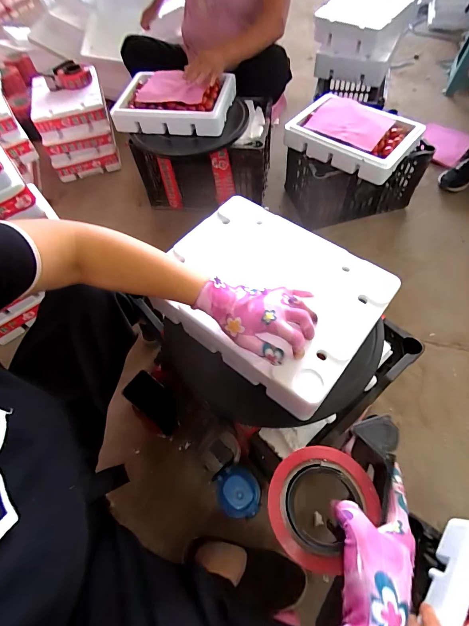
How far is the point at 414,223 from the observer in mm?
1132

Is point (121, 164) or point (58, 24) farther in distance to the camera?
point (58, 24)

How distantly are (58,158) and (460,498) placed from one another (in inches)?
69.83

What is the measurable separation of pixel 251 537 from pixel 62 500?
52.3 centimetres

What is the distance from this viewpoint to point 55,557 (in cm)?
26.4

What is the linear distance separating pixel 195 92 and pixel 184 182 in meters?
0.306

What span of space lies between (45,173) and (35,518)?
59.84 inches

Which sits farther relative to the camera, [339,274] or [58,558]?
[339,274]

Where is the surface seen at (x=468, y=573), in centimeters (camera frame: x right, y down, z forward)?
(30.2, 33.6, 40.8)

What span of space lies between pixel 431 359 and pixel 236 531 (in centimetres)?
64.8

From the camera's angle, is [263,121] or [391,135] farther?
[263,121]

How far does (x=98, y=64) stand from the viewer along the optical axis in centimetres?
157.1

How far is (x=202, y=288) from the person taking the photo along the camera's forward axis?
41.2cm

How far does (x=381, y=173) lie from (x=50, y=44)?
1.966 meters

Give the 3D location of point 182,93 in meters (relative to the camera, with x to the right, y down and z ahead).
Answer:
(-0.161, -0.684, 0.985)

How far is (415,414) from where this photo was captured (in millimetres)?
774

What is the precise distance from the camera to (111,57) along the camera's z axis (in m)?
1.507

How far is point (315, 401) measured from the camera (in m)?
0.409

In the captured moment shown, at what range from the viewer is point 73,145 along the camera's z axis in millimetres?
1321

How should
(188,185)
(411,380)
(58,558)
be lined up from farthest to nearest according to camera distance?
1. (188,185)
2. (411,380)
3. (58,558)

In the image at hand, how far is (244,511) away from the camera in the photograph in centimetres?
52.1

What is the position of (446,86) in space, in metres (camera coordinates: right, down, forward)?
(1.083, -1.154, 1.609)

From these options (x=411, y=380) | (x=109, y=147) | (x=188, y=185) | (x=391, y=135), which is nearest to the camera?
(x=411, y=380)
